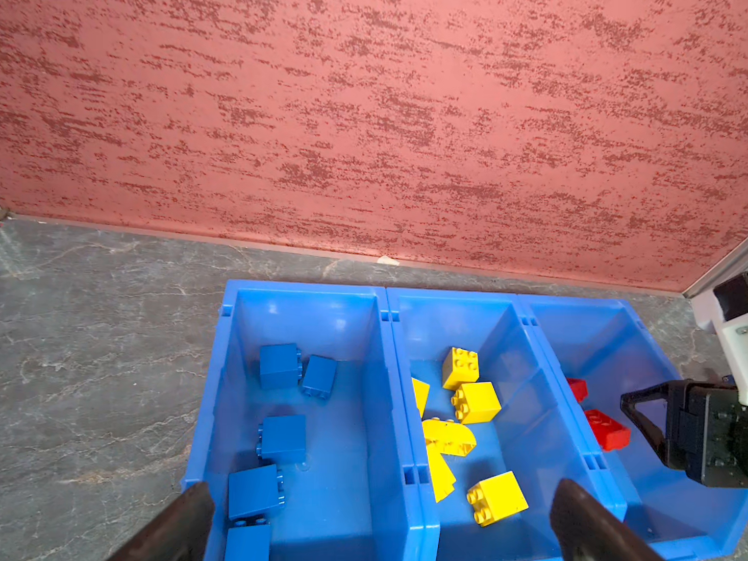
Which way should I push the blue lego seen at (x=281, y=445) to get it closer to the yellow brick seen at (x=495, y=498): right or left, from the camera's view?
right
Horizontally speaking, is the smooth-sided blue plastic brick seen at (x=319, y=379) between the yellow brick seen at (x=495, y=498) and the left edge of the image?
yes
